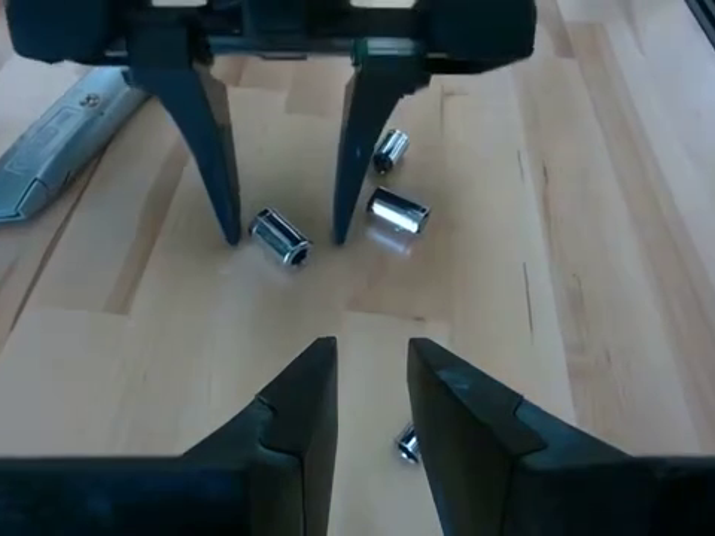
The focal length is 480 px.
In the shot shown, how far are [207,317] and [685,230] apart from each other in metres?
0.229

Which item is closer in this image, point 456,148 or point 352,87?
point 352,87

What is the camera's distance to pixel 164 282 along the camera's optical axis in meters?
0.202

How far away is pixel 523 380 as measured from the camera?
190mm

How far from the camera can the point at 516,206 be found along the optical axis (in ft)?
0.794

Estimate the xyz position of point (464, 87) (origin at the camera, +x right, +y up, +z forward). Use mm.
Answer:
(64, 109, 295)

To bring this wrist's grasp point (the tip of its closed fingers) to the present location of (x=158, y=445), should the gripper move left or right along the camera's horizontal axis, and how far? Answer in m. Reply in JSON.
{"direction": "left", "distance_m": 0.074}

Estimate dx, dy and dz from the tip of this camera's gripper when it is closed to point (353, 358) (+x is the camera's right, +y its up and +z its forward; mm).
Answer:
(-6, -15, 79)

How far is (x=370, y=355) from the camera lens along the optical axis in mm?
191

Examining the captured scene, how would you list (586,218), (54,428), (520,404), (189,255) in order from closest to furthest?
1. (520,404)
2. (54,428)
3. (189,255)
4. (586,218)

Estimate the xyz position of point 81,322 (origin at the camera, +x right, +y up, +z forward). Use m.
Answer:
(-0.112, -0.022, 0.188)

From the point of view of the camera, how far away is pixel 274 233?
0.685ft

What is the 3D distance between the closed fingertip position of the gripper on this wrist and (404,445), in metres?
0.073

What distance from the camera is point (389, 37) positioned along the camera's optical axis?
0.618ft

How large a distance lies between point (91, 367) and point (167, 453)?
0.047 metres

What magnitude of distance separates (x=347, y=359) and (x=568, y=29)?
294 millimetres

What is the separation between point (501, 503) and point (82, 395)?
0.536ft

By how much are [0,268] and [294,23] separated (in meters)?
0.161

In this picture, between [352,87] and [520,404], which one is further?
[352,87]

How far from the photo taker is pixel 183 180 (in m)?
0.235

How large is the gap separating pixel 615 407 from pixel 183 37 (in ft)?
0.691

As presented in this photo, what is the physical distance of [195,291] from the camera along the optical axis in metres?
0.200

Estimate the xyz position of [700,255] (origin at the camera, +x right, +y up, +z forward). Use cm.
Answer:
(16.0, 0.6, 23.3)

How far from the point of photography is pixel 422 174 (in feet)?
0.819

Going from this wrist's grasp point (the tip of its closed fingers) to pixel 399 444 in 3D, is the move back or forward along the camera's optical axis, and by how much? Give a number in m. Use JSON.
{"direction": "forward", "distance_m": 0.059}

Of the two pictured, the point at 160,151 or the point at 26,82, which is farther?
the point at 26,82

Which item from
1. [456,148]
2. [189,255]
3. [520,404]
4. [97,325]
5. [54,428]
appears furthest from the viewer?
[456,148]
